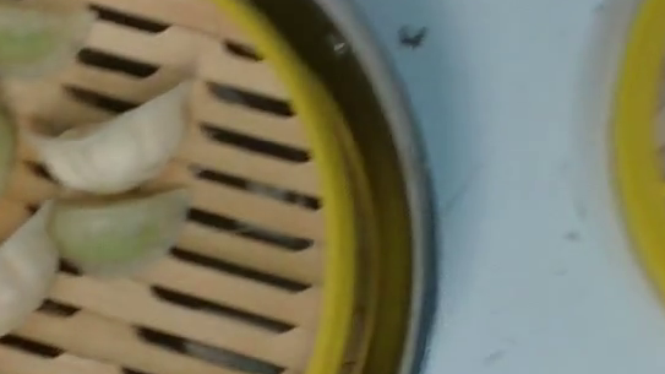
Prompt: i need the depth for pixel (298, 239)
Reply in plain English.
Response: About 35.0 centimeters from the camera.

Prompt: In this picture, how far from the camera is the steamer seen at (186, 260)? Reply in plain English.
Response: About 35.0 centimeters from the camera.

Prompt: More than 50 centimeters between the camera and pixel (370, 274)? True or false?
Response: false

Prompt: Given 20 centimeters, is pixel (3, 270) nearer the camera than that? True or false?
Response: false

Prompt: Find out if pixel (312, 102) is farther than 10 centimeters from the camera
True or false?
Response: true

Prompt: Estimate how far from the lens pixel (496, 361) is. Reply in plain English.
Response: Around 39.9 centimeters.

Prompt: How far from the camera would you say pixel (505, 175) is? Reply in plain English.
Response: Pixel (505, 175) sits about 41.4 centimeters away.

